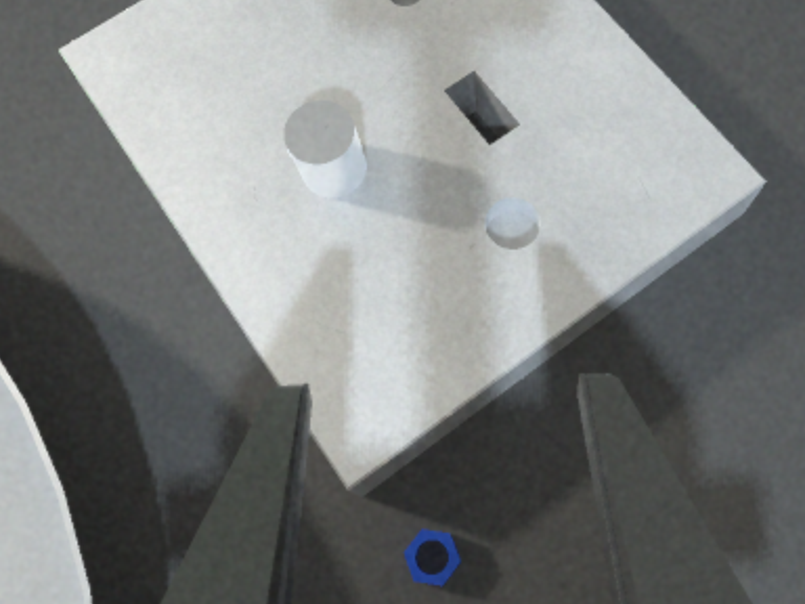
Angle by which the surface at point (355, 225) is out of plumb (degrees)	90
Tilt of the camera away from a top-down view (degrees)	17
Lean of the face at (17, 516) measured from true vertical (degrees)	58
